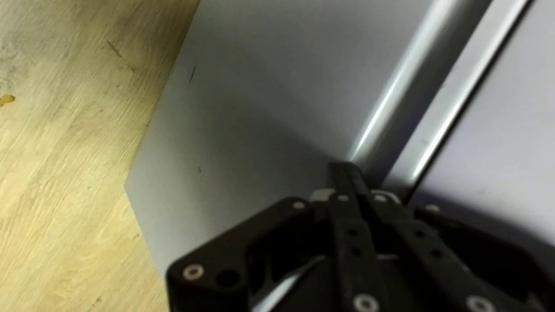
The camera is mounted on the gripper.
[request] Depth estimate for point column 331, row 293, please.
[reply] ~3.2 inches
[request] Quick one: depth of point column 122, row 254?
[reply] ~20.9 inches
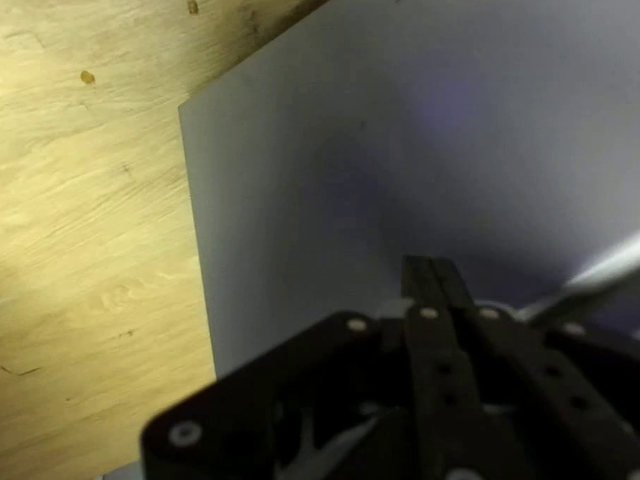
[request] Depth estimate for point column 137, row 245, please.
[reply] ~21.0 inches
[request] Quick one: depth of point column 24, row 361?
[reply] ~23.5 inches
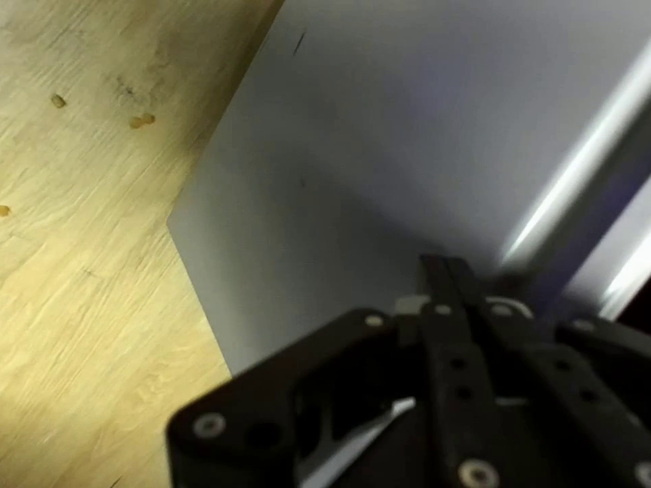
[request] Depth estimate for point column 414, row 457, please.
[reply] ~3.2 inches
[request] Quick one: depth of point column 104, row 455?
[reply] ~23.3 inches
